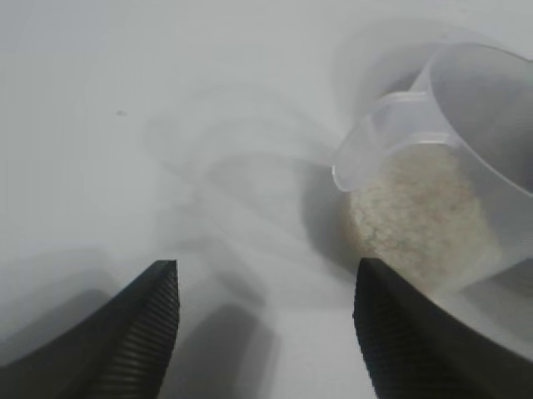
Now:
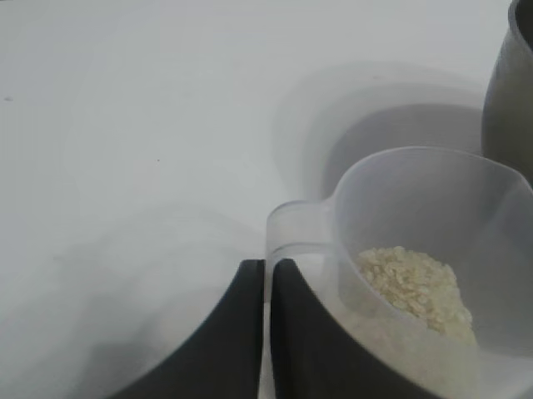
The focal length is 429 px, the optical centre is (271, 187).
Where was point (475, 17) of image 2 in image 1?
out of view
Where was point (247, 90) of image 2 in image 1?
[320, 14]
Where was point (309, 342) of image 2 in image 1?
on the gripper
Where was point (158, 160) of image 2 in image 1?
[225, 55]
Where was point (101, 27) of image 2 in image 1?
out of view
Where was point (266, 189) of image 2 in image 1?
[321, 107]
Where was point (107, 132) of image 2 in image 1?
[181, 18]
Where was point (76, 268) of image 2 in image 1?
[136, 127]
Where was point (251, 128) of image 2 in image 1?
[316, 49]
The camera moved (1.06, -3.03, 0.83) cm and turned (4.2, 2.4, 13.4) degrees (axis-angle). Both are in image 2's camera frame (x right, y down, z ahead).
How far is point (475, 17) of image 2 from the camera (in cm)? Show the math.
Match in image 1: out of view, so can't triangulate
Estimated depth ≈ 41.3 cm
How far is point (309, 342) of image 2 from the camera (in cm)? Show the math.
Match in image 1: it moves with the camera, so can't triangulate
Estimated depth ≈ 7.8 cm
